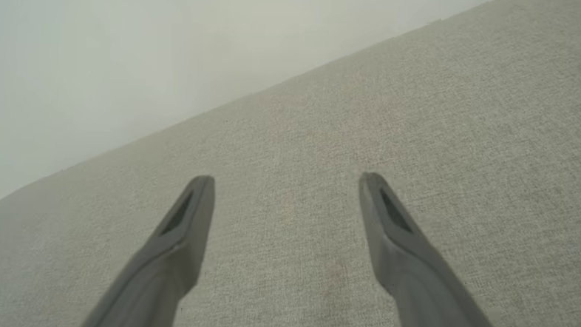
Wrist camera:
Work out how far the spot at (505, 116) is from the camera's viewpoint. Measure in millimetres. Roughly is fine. roughly 210 mm
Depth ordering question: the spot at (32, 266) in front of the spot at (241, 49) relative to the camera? yes
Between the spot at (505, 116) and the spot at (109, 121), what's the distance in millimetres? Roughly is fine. roughly 637 mm
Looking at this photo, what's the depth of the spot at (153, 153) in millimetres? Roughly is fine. roughly 394 mm
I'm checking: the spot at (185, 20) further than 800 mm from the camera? no
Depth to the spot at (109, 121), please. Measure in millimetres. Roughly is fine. roughly 659 mm
